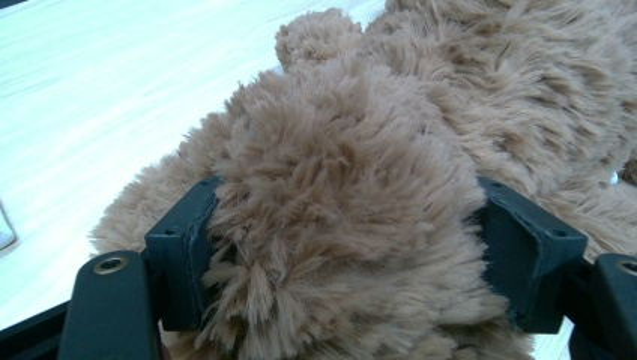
farther item, point (475, 173) vs point (391, 59): point (391, 59)
range to point (504, 125): 4.3 inches
sensor-to-point (111, 114) distance: 8.7 inches
point (42, 203) camera range: 7.3 inches
point (415, 41)-point (552, 273) closer to camera: point (552, 273)
point (391, 59) to point (504, 125) straight line: 2.3 inches
